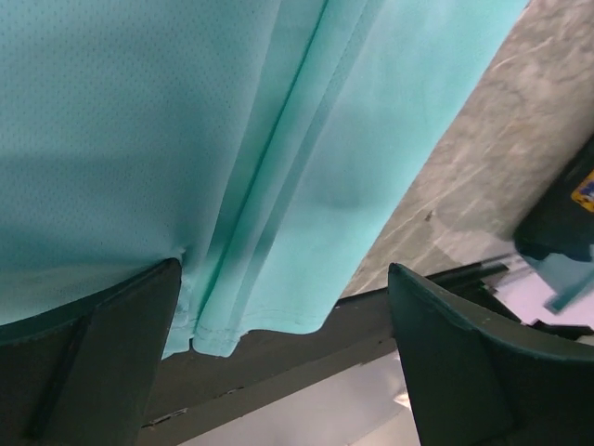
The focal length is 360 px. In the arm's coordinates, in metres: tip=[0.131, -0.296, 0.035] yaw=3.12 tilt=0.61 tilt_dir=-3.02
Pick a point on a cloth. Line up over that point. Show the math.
Cloth: pixel (244, 139)
Going straight down, the gripper lands at: (266, 249)
Offset right in the image: about 0.001 m
Offset up in the image: about 0.049 m
Image right, in the arm's axes = (cos(yaw), sin(yaw)) = (cos(3.12), sin(3.12)) = (-1.000, 0.022)
Image up, in the arm's axes = (-sin(yaw), cos(yaw)) = (-0.022, -1.000)
Move = offset right * image right + offset up * image up = 0.001 * (-1.000, 0.022) + 0.049 * (-0.022, -1.000) = (-0.002, -0.049) m
Goal = tip + move = (0.131, -0.296) + (-0.002, -0.049) = (0.129, -0.345) m
Length of the move = sqrt((-0.002)^2 + (-0.049)^2) = 0.049 m
Lined up already (within 0.02 m)? 0.049 >= 0.02, so no
